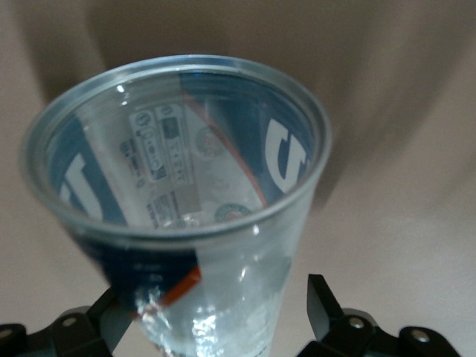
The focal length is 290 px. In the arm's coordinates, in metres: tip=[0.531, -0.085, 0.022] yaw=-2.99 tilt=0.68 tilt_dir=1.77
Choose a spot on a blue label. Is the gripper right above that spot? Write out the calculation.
Blue label: at (249, 123)
Going straight down, the gripper lands at: (222, 290)
Error right in the image ≈ 0.018 m
Error up in the image ≈ 0.086 m
Image right, in the arm's axes = (cos(yaw), sin(yaw)) = (cos(-2.99), sin(-2.99)) = (-0.989, -0.151)
Image up, in the arm's axes = (-sin(yaw), cos(yaw)) = (0.151, -0.989)
Move = error right × image right + error up × image up = 0.018 × (-0.989, -0.151) + 0.086 × (0.151, -0.989) = (-0.005, -0.088) m
New position = tip + move = (0.531, -0.085) + (-0.005, -0.088) = (0.526, -0.173) m
Length of the move = √((-0.005)² + (-0.088)²) = 0.088 m
Lined up (within 0.02 m)? 0.088 ≥ 0.02, so no
